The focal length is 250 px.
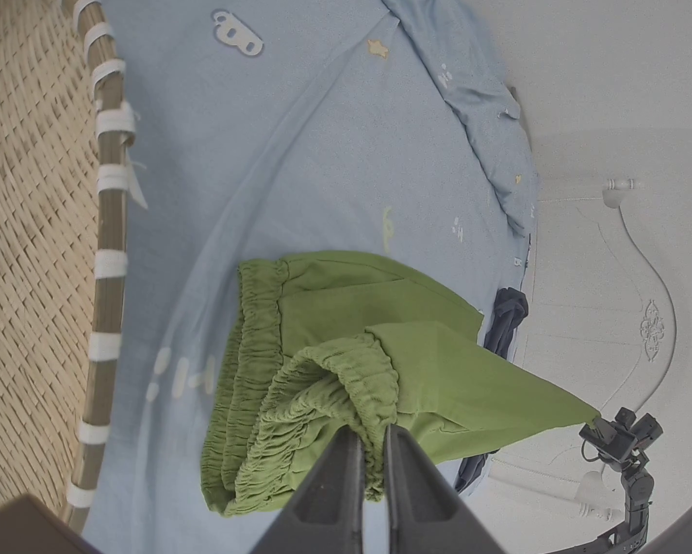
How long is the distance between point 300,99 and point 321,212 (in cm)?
10.1

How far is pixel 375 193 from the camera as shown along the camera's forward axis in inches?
10.33

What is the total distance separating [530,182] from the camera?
0.664 meters

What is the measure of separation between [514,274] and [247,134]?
881 millimetres

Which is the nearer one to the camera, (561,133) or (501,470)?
(501,470)

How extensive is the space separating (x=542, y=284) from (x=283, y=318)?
3.741ft

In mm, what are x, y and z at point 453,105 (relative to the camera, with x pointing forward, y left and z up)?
(395, -192, 326)

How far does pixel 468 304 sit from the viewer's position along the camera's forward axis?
437 mm

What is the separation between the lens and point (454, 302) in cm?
38.9

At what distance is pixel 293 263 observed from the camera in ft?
0.616

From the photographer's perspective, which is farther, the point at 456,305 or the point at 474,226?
the point at 474,226

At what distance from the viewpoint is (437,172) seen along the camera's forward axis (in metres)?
0.362

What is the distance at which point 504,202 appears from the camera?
0.611 metres

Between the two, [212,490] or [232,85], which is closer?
[212,490]

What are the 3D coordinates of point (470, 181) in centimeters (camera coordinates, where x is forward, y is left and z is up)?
(46.2, -24.9, 19.9)

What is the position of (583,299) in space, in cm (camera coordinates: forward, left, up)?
(74.2, -94.0, -7.3)

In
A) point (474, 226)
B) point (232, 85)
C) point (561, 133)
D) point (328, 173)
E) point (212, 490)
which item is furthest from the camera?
point (561, 133)

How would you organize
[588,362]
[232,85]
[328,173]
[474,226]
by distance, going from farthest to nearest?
1. [588,362]
2. [474,226]
3. [328,173]
4. [232,85]

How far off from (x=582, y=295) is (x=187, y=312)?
120.5 cm

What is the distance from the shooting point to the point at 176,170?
0.135 meters

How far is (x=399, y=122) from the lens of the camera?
0.954 ft

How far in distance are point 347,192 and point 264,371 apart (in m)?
0.171

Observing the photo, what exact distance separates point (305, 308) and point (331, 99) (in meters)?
0.197
